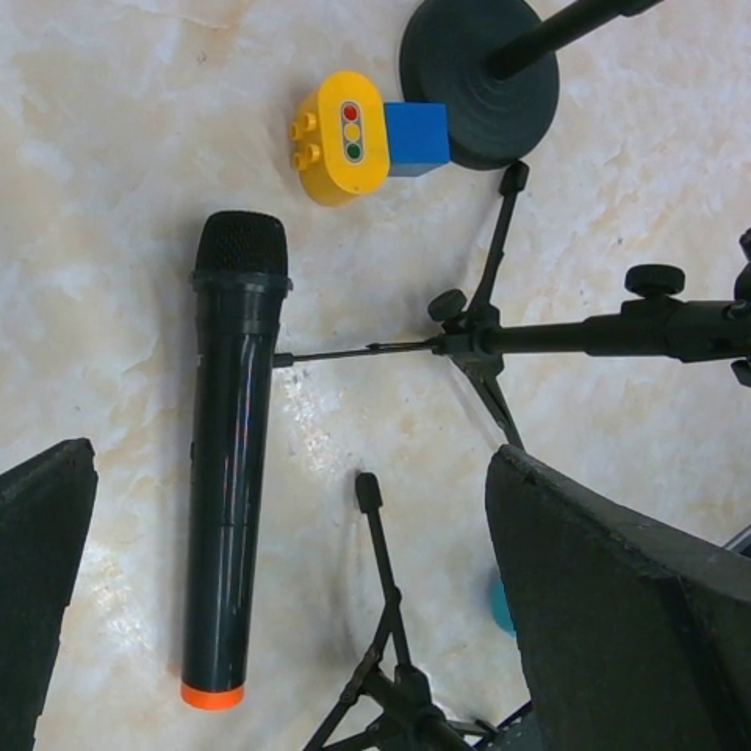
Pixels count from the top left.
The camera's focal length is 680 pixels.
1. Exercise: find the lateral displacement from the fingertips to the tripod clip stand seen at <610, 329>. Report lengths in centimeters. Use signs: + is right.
13.9
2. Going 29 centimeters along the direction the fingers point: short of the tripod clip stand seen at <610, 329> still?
No
